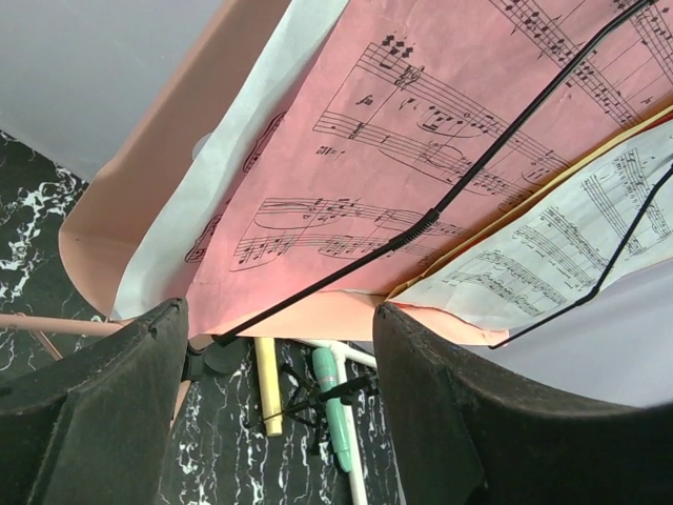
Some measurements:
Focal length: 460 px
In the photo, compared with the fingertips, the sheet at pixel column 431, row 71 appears higher.
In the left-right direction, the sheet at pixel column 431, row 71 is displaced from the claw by 4.7 centimeters to the right.
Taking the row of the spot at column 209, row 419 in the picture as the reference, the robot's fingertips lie above it.
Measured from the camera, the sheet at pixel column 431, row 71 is 13.9 centimeters away.
